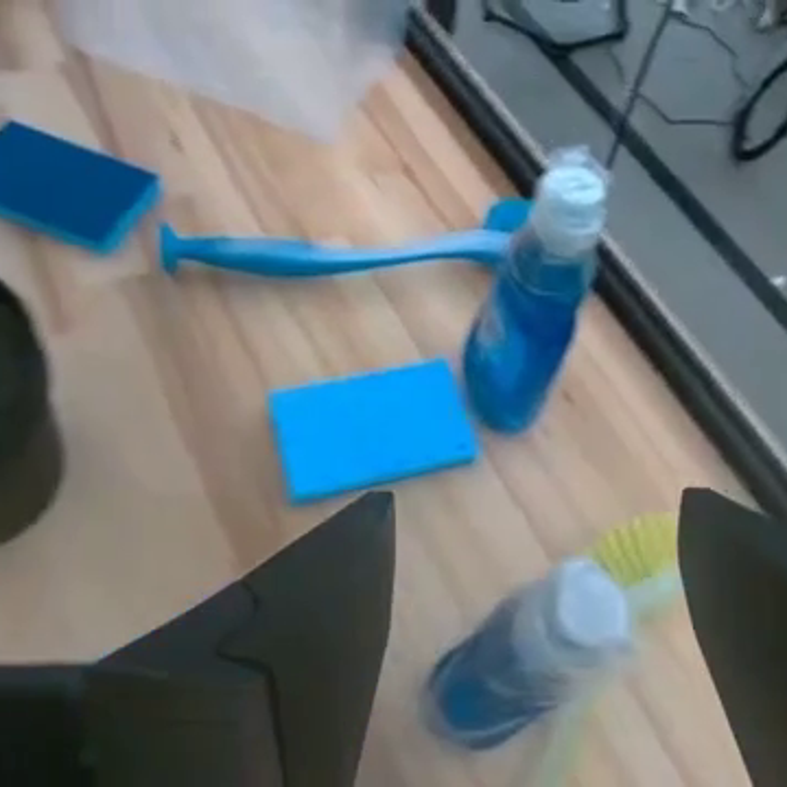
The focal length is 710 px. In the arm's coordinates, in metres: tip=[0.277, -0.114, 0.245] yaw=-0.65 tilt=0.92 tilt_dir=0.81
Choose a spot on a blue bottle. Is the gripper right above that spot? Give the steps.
Blue bottle: pixel (527, 643)
Going straight down, the gripper lands at: (418, 724)
Offset right in the picture ≈ 0.022 m
Offset up in the picture ≈ 0.007 m
Picture right, in the arm's axes = (cos(yaw), sin(yaw)) = (cos(-0.65), sin(-0.65)) = (0.796, -0.605)
Picture up, in the arm's axes = (-sin(yaw), cos(yaw)) = (0.605, 0.796)
Move = offset right · picture right + offset up · picture up = 0.022 · (0.796, -0.605) + 0.007 · (0.605, 0.796) = (0.022, -0.008) m
Goal = tip + move = (0.277, -0.114) + (0.022, -0.008) = (0.299, -0.122) m
Length of the move = √(0.022² + (-0.008)²) = 0.023 m
Lined up (within 0.02 m)? 0.023 ≥ 0.02, so no
